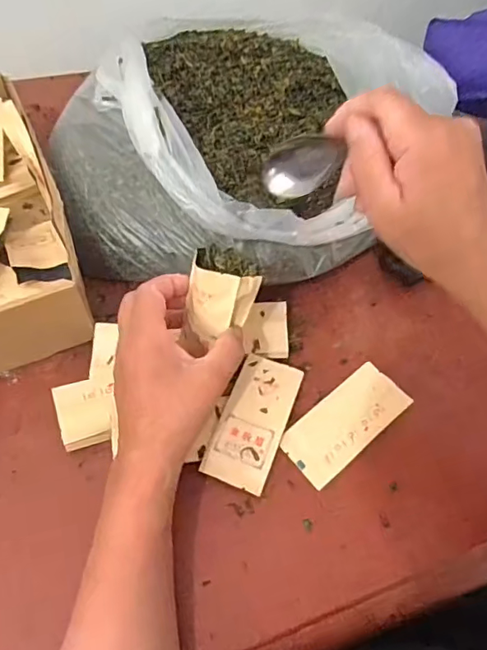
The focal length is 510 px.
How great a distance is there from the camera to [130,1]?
1117 millimetres

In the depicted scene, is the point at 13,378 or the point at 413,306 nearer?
the point at 13,378

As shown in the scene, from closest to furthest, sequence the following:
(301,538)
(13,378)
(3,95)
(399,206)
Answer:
(399,206)
(301,538)
(13,378)
(3,95)

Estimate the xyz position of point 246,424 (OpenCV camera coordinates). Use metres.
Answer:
(0.002, 0.082, 0.419)

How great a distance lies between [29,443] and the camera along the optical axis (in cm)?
41.6

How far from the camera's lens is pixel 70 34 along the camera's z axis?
3.308 feet

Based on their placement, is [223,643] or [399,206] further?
[223,643]

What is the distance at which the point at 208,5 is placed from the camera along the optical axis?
1121 mm

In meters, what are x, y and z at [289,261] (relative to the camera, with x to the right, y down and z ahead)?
(0.040, -0.055, 0.445)

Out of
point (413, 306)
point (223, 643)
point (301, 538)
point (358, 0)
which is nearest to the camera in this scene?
point (223, 643)

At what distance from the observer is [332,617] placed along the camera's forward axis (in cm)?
36.7

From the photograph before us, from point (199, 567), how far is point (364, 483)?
143 millimetres

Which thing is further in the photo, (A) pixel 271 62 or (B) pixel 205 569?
(A) pixel 271 62

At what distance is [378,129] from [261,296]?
0.223 m

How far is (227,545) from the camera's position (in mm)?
386

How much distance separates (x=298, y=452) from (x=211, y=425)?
74 millimetres

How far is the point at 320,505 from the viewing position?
40.2cm

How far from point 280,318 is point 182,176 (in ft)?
0.498

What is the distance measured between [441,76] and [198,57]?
0.242 m

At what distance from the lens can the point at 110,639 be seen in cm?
29.4

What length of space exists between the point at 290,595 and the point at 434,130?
0.324m

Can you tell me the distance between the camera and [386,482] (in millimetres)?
412

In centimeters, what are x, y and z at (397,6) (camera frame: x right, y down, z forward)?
(32.5, -67.0, 108.2)
